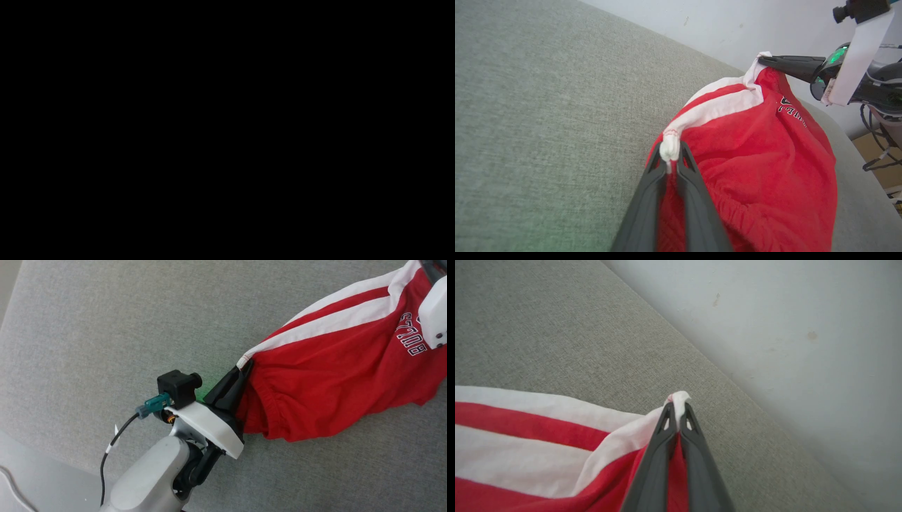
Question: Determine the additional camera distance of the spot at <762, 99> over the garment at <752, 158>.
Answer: 3.6 inches

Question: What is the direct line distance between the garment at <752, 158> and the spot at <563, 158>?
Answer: 5.1 inches

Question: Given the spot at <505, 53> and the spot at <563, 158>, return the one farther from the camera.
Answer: the spot at <505, 53>

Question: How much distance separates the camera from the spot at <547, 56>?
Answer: 5.4 inches

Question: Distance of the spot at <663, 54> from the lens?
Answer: 8.3 inches

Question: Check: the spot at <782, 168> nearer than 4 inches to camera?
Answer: no

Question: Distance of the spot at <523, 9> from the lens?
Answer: 6.4 inches

